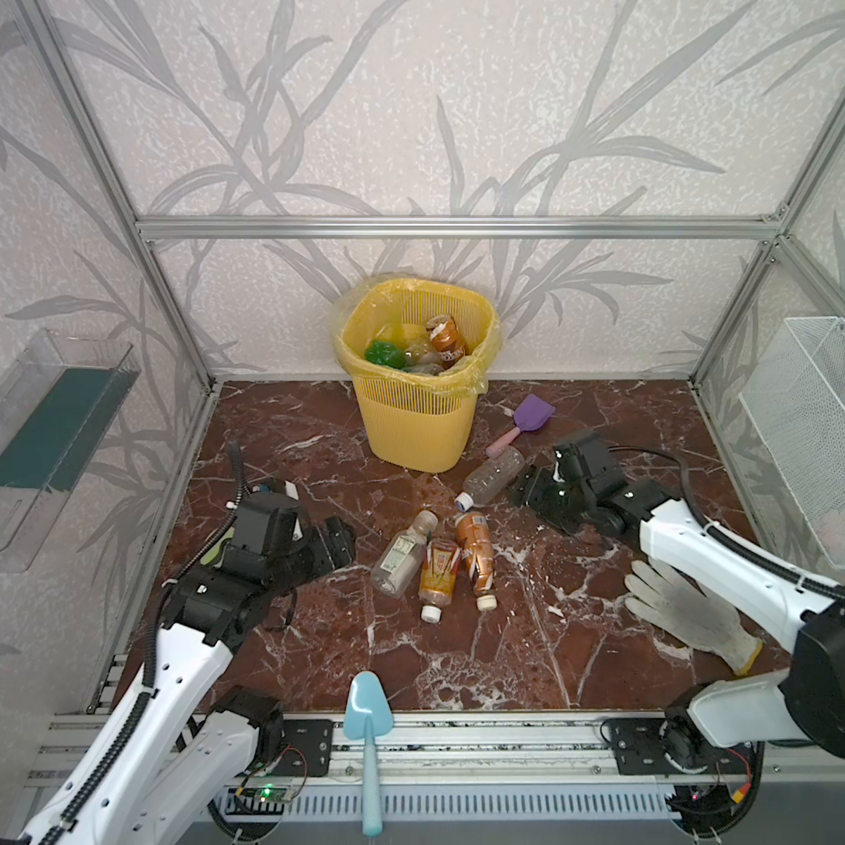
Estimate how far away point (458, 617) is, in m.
0.879
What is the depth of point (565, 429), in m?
1.152
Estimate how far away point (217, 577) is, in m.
0.529
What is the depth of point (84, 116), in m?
0.809
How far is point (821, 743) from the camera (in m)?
0.453
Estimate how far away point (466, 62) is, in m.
0.791
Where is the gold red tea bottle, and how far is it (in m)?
(439, 565), 0.880 m
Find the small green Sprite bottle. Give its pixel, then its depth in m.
(386, 353), 1.002 m
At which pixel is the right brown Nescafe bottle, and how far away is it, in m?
(448, 342), 1.009 m
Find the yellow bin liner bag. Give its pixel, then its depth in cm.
(366, 305), 96.1 cm
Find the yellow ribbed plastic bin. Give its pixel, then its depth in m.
(422, 415), 0.903 m
